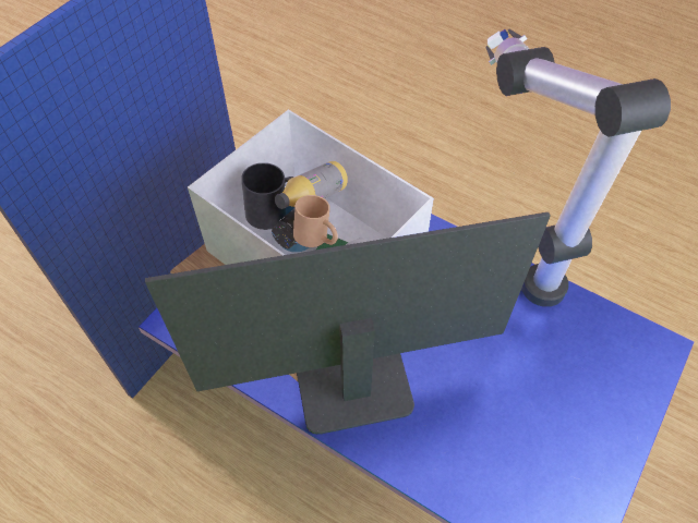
Question: Is the monitor at (x=345, y=314) further back in the scene than the bottle at (x=313, y=184)?
Answer: No.

Question: distance from camera to the mug at (x=264, y=204)?
Answer: Approximately 1.40 m.

Question: How far into the scene is the spot at (x=366, y=227), counting from the camera?
Answer: Approximately 1.58 m.

Question: Distance between the spot at (x=520, y=318) and the bottle at (x=313, y=184) please
Answer: Approximately 0.53 m.

